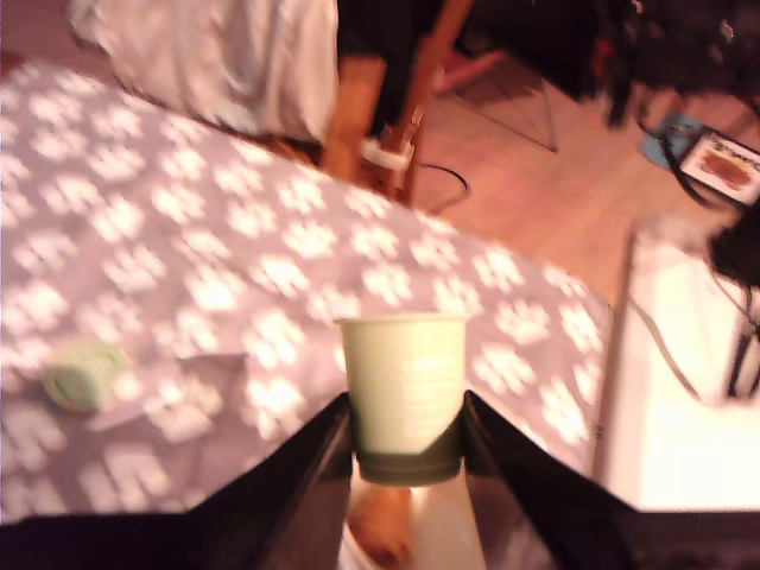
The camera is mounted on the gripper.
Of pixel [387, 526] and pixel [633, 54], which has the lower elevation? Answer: pixel [387, 526]
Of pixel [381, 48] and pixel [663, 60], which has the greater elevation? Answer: pixel [663, 60]
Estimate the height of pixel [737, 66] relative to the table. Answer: 15.3 cm
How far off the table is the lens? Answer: 26.3 cm
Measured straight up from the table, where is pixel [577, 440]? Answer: 0.0 cm
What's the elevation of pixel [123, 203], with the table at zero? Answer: 0.0 cm
